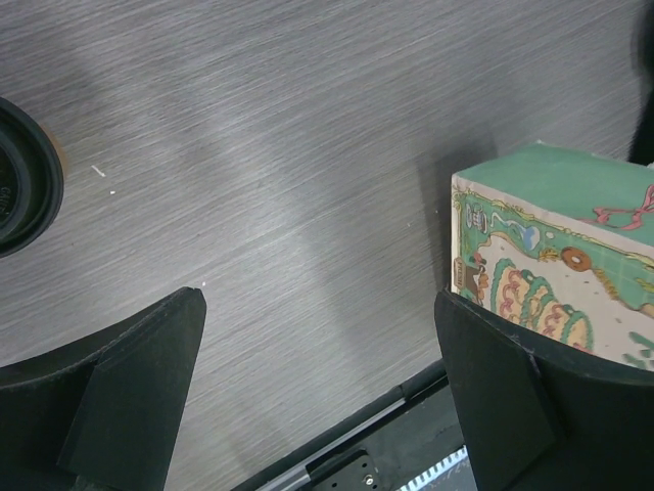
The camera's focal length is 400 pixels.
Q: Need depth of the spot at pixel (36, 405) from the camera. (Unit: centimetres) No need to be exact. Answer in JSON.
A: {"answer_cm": 6}
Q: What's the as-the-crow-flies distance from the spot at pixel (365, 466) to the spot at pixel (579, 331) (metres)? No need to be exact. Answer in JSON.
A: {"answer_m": 0.30}
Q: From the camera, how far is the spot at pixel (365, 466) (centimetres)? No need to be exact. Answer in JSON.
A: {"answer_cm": 47}
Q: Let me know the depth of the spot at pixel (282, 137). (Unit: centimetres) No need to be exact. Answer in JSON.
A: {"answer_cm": 34}
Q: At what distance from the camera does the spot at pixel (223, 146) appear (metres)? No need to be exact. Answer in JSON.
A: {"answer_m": 0.32}
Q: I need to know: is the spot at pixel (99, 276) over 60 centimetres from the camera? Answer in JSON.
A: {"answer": false}
